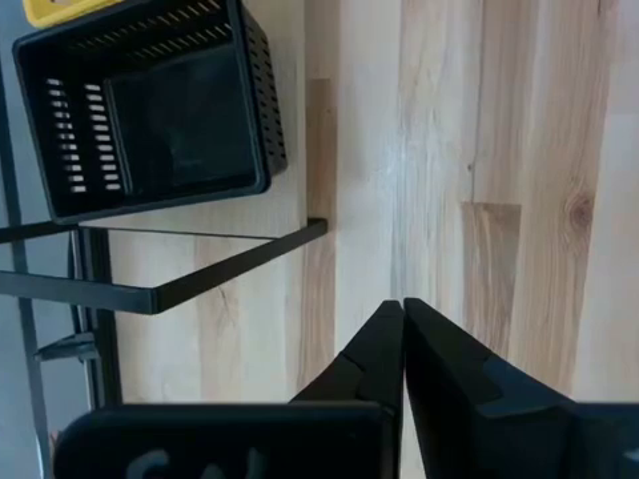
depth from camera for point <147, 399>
It's roughly 440 mm from the lens.

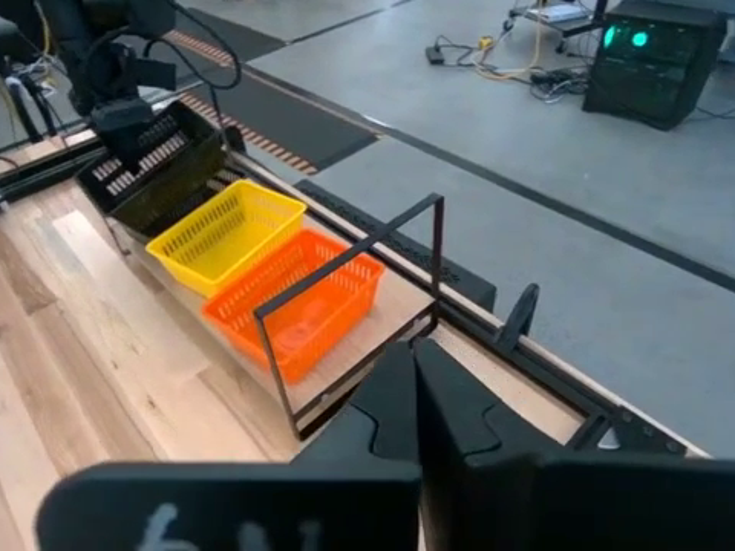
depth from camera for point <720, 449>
It's roughly 1325 mm from the lens.

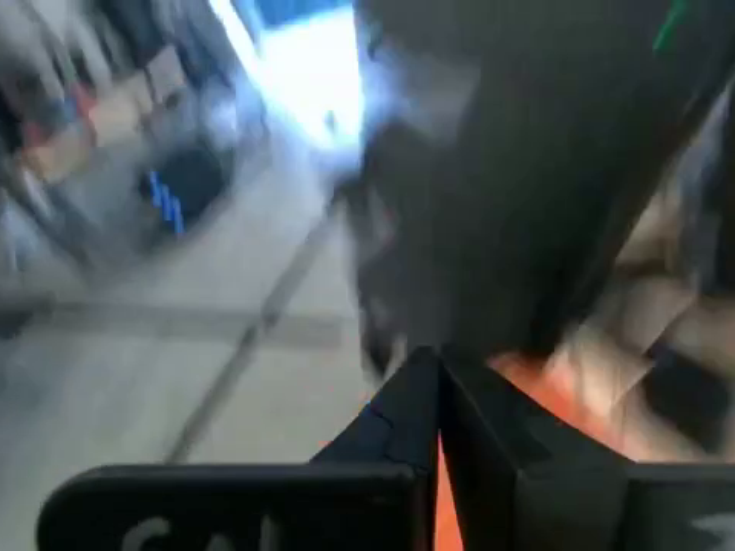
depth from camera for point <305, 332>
It's roughly 2204 mm from the lens.

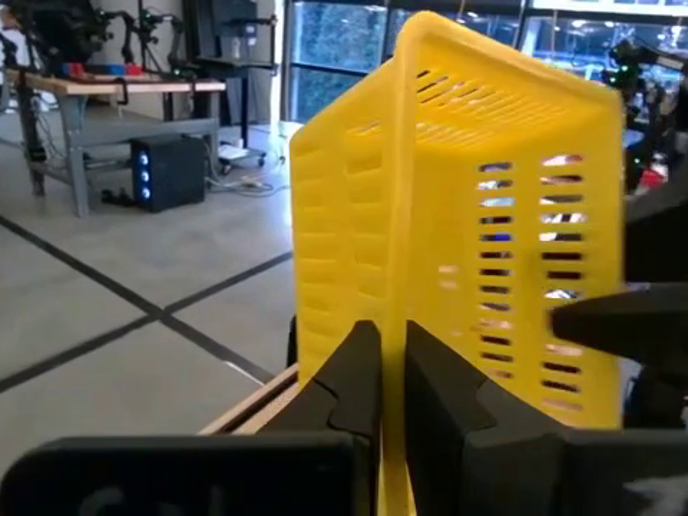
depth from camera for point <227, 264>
It's roughly 2758 mm from the lens.

